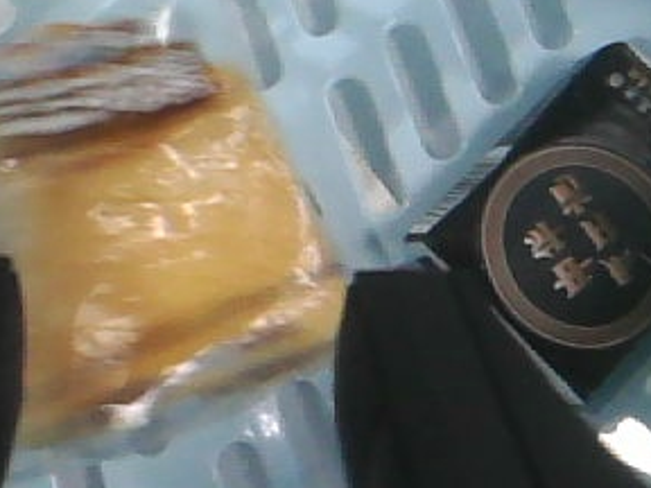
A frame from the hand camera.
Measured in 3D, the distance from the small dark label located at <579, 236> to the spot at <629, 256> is 12 mm.
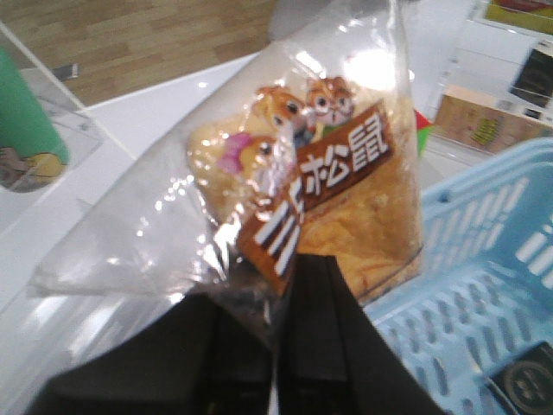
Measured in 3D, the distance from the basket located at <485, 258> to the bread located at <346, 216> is 444 mm.
